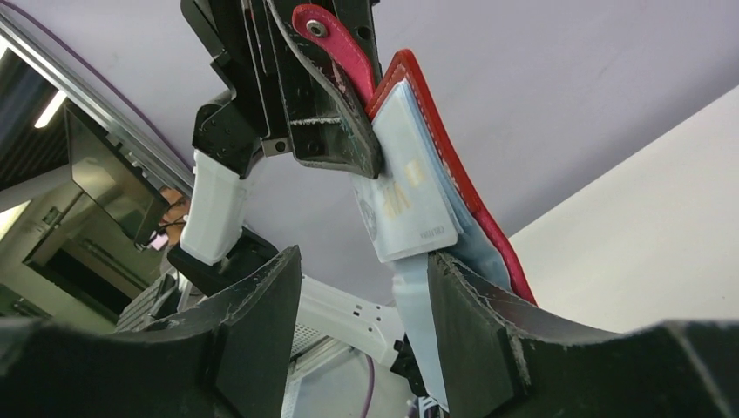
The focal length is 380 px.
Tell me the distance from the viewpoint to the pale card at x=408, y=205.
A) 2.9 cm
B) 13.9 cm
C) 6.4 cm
B) 13.9 cm

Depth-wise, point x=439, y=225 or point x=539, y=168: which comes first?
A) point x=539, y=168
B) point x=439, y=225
B) point x=439, y=225

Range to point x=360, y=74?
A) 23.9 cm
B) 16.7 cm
B) 16.7 cm

